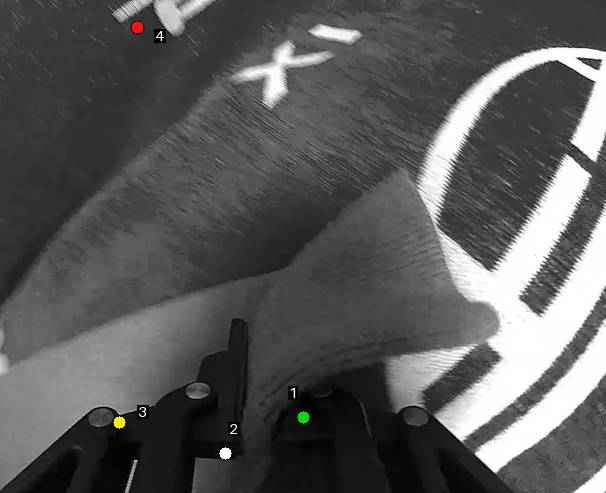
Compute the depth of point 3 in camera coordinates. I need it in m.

0.065

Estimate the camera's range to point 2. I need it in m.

0.067

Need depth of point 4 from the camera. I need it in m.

0.176

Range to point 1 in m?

0.080

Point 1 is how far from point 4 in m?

0.271

